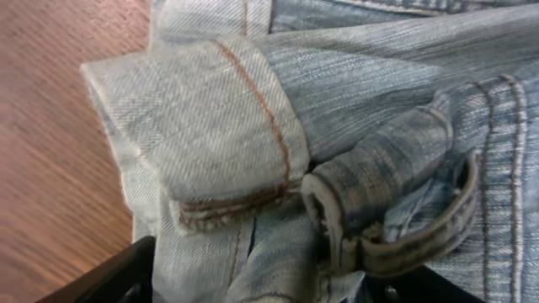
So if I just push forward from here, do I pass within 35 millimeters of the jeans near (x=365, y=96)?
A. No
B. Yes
A. No
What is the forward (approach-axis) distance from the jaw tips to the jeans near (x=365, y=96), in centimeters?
1.1 centimeters
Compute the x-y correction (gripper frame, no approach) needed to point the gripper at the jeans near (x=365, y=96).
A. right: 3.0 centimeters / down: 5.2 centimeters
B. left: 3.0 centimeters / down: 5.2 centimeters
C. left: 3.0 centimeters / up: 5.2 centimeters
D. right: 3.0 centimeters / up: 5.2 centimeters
D. right: 3.0 centimeters / up: 5.2 centimeters
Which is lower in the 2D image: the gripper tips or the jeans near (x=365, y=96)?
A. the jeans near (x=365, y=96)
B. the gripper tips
B. the gripper tips
